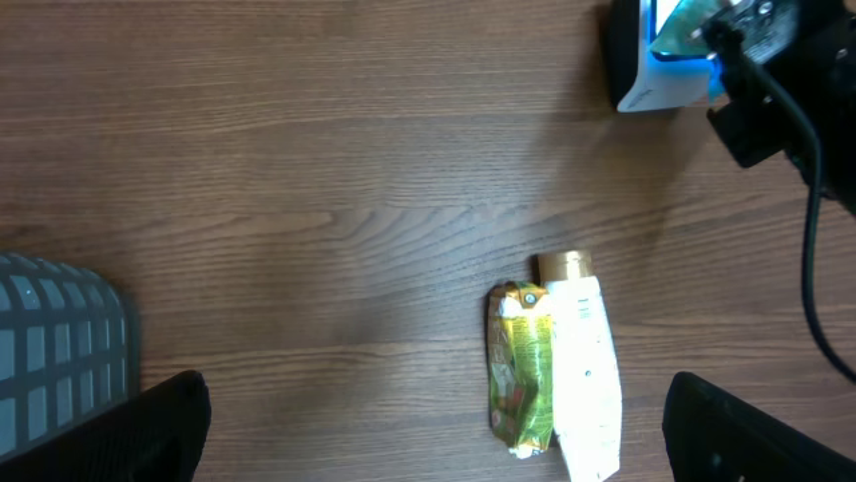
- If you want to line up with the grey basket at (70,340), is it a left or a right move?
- left
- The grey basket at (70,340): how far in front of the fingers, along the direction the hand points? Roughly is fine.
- around 15 centimetres
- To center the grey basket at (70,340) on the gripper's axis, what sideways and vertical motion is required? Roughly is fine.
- left by 23 centimetres; down by 11 centimetres
